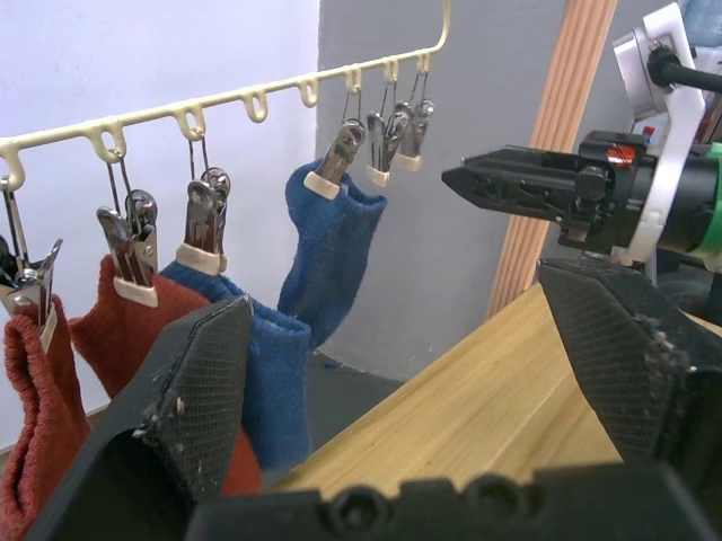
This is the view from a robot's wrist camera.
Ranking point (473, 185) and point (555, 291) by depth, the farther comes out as point (473, 185).
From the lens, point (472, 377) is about 0.442 m away.
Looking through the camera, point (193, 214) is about 0.179 m away.
